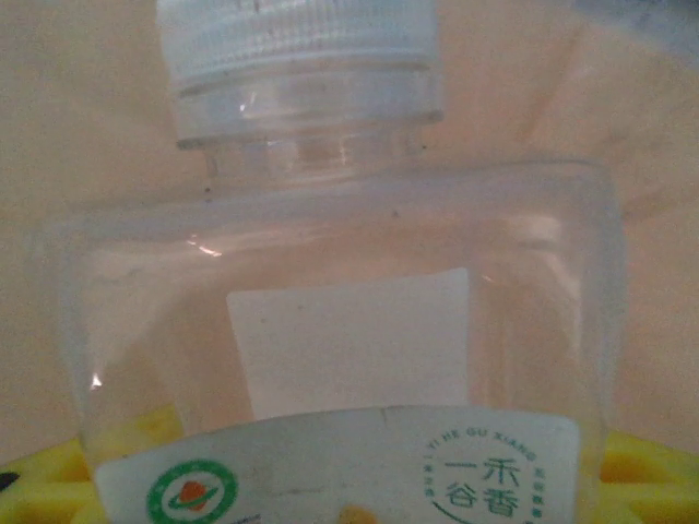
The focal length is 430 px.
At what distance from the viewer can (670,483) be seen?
0.059m

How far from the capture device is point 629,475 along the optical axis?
0.063m

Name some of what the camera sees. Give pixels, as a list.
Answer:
- clear squarish bottle (328, 284)

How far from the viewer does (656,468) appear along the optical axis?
0.062 m
